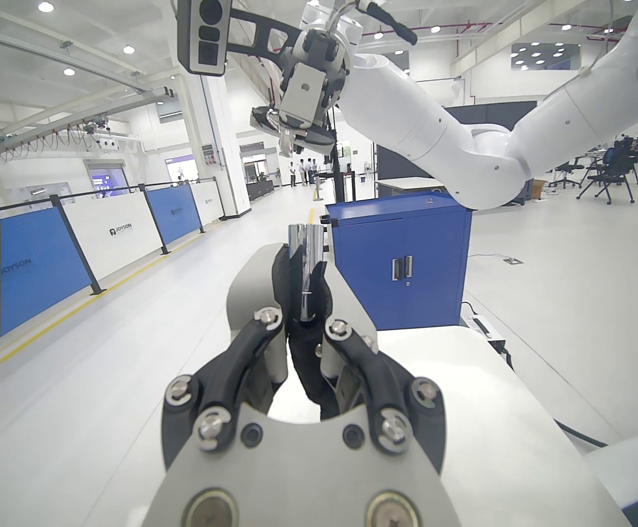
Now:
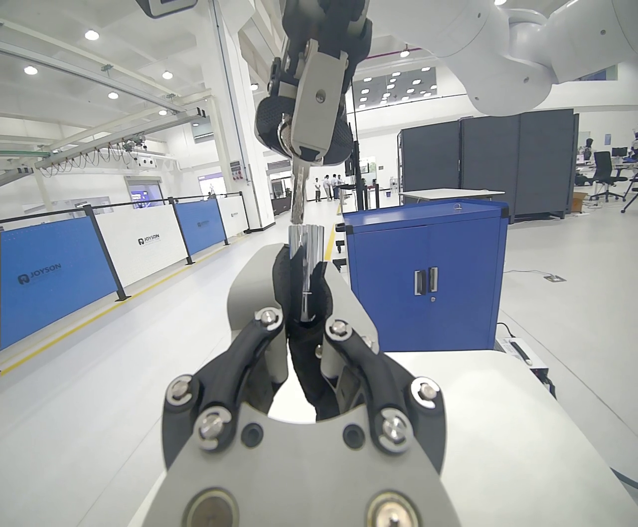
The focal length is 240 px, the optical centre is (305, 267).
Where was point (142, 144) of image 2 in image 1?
[105, 126]
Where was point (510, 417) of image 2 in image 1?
[470, 376]
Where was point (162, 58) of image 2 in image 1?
[123, 31]
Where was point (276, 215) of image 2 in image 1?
[251, 201]
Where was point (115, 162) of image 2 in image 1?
[75, 145]
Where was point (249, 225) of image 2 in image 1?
[224, 212]
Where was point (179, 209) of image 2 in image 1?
[151, 197]
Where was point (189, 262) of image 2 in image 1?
[165, 252]
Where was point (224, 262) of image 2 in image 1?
[201, 251]
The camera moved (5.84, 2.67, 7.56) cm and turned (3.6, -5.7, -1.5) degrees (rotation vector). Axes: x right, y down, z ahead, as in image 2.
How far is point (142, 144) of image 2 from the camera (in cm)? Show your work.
In image 1: (105, 126)
Lens distortion: too large to triangulate
Depth by eye ≈ 568.0 cm
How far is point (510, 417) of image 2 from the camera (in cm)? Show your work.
In image 1: (470, 376)
Lens distortion: too large to triangulate
Depth by eye ≈ 33.1 cm
